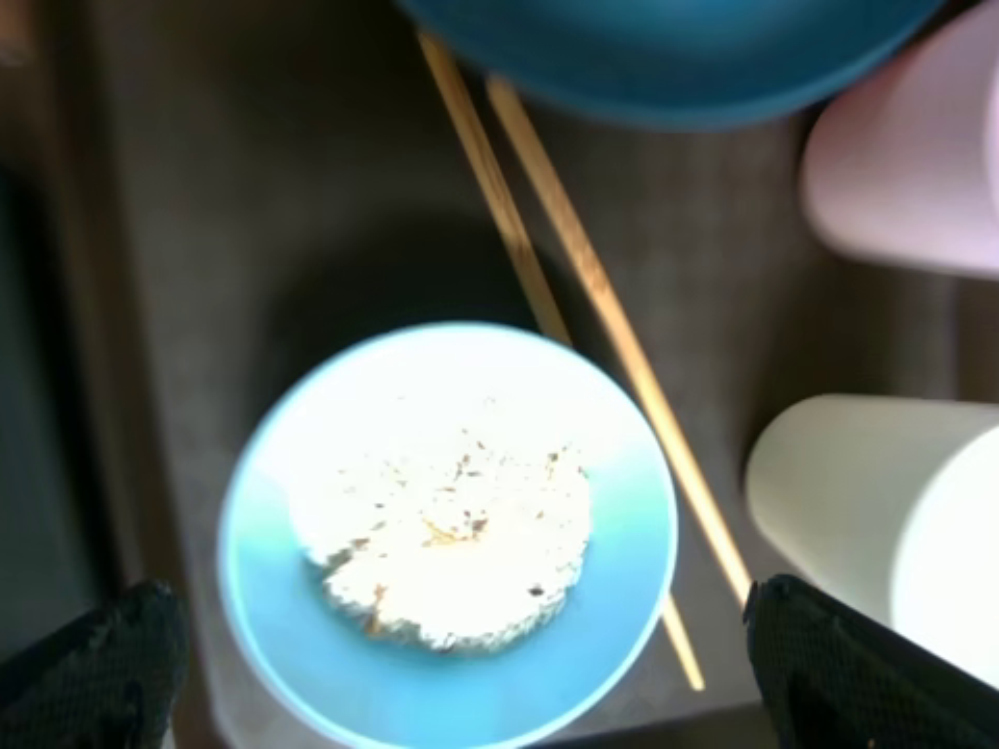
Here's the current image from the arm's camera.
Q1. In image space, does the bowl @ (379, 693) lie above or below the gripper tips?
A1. below

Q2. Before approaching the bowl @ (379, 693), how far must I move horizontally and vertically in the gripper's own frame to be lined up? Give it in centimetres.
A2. left by 2.3 centimetres and down by 9.8 centimetres

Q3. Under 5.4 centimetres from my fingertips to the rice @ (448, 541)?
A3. no

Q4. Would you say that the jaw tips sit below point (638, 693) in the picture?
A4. no

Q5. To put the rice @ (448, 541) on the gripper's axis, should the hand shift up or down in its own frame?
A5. down

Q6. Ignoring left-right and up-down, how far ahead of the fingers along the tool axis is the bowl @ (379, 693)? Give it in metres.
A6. 0.065 metres

